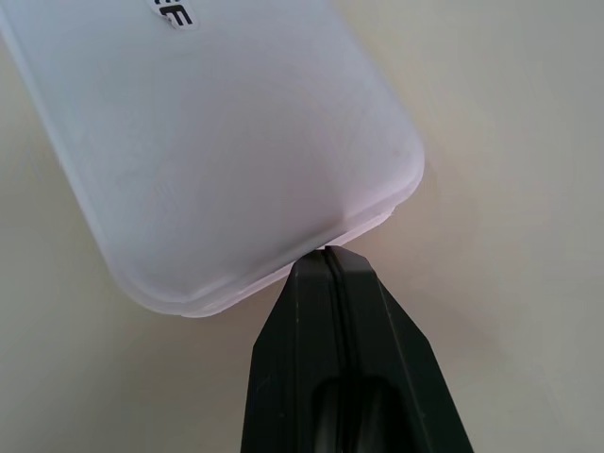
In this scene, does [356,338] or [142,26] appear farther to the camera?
[142,26]

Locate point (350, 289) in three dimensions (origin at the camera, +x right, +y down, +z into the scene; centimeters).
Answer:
(1.0, 1.2, 7.0)

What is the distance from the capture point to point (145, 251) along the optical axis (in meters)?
0.082

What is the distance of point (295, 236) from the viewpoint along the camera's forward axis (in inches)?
3.48

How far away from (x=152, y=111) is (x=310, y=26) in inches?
1.98

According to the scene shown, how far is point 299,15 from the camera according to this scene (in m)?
0.105

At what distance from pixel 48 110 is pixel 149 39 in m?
0.032

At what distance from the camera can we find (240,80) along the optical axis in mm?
98

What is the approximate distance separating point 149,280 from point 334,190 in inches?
1.87

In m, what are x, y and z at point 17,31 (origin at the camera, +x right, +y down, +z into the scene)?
(-0.073, -0.051, 0.096)

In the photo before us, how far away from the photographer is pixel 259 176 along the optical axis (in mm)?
90

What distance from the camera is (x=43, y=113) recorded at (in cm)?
9.3

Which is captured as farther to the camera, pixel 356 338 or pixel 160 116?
pixel 160 116

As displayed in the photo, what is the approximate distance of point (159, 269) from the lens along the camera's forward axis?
8.1 cm

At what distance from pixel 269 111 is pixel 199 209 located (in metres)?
0.032

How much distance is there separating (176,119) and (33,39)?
44 millimetres

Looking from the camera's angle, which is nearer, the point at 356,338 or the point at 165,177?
the point at 356,338

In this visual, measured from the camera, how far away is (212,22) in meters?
0.102

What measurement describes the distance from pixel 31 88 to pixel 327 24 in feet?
0.266

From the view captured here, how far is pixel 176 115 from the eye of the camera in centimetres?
9.4

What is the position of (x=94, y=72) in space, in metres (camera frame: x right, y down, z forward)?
(-0.052, -0.039, 0.094)
